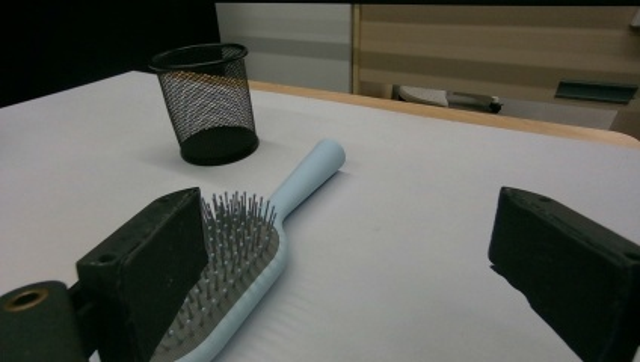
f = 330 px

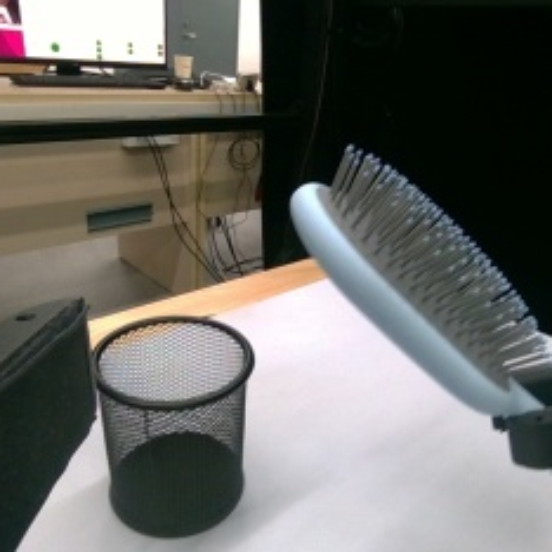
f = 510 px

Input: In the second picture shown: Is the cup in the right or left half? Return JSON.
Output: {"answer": "left"}
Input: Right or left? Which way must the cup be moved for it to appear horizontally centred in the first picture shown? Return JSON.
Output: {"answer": "right"}
